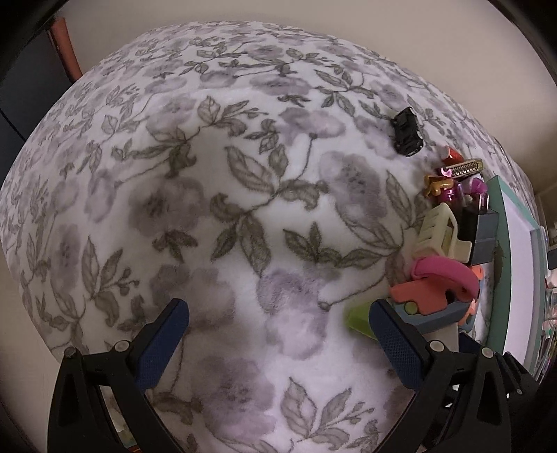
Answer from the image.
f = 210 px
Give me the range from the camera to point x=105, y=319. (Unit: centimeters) 12.3 centimeters
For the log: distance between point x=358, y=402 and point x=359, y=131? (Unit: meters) 0.252 meters
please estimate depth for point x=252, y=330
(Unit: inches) 5.3 inches
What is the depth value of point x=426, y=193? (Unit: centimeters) 17.4 centimeters
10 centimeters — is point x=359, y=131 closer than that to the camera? No
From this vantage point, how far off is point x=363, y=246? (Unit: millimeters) 157 millimeters
